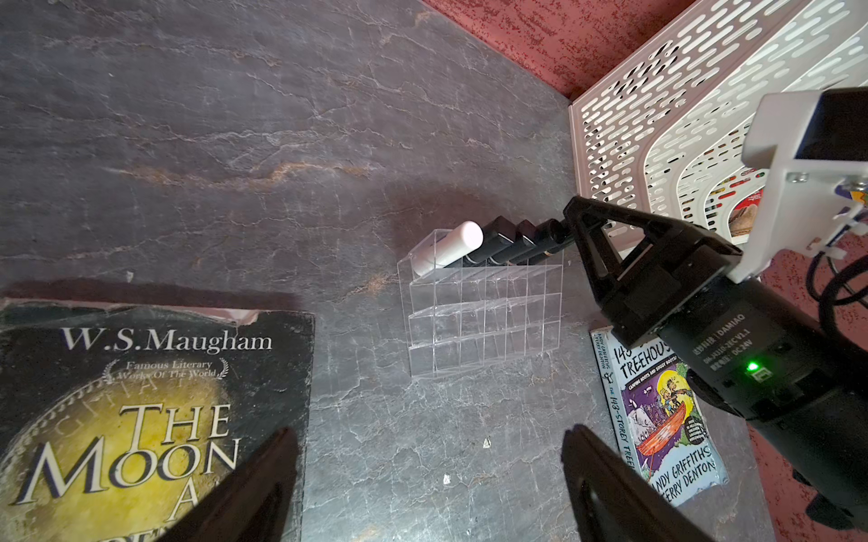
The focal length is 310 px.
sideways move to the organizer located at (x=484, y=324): right: 5.5 centimeters
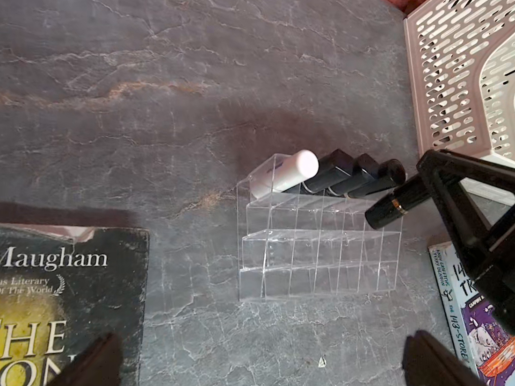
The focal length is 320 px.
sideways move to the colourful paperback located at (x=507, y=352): right: 28.7 centimeters
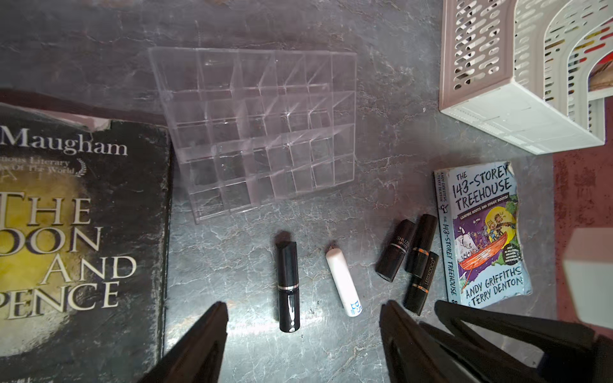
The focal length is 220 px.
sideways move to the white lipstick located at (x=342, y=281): right: 4.2 centimeters
